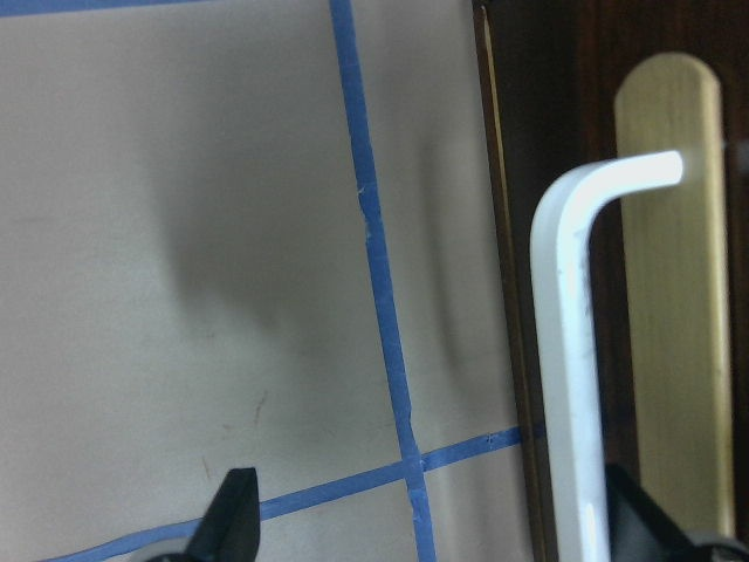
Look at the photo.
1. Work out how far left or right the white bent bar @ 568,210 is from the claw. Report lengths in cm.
3.5cm to the right
